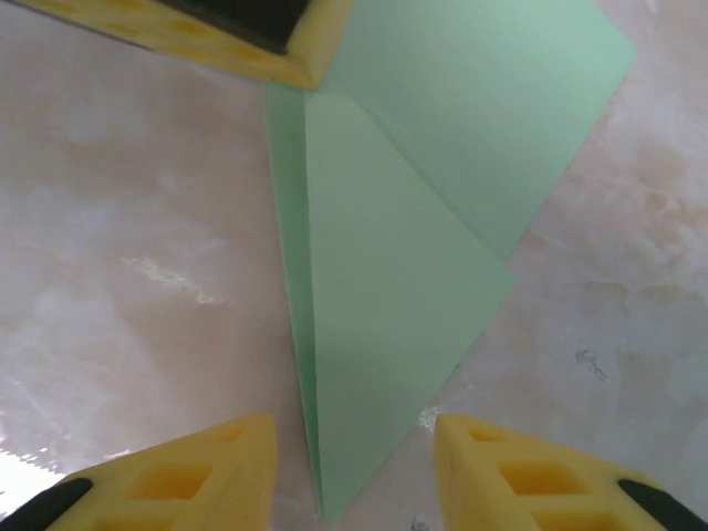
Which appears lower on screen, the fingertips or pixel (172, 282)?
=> the fingertips
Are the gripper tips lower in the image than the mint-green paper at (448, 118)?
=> yep
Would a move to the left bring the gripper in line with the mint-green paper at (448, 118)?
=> nope
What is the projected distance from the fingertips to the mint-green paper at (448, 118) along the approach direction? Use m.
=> 0.083 meters
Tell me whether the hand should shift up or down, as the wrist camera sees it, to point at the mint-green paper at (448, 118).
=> up
